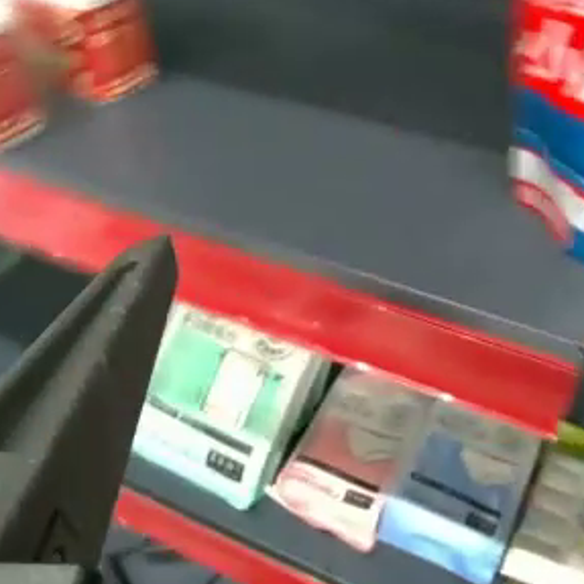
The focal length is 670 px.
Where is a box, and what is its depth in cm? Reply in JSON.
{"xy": [456, 495], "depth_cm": 65.5}
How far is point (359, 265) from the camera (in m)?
0.330
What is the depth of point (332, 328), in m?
0.334
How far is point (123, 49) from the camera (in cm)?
43.8
